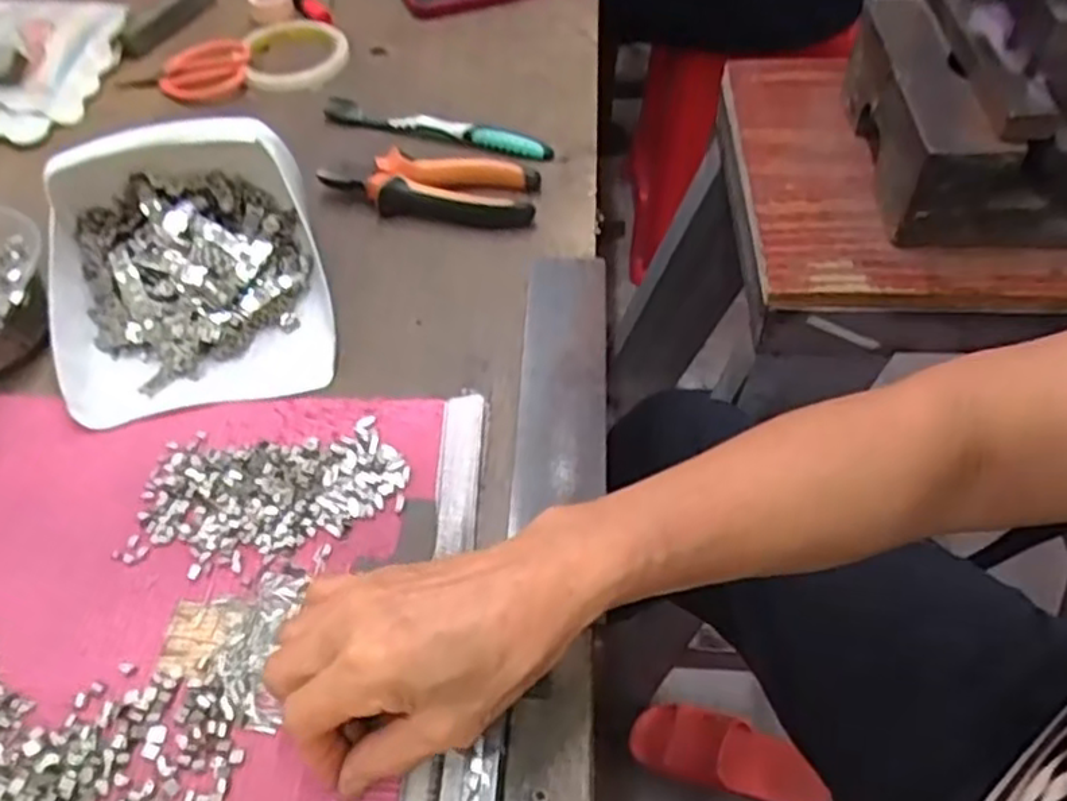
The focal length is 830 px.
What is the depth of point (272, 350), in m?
0.453
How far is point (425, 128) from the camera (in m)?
0.624
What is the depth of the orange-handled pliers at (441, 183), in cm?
58.0
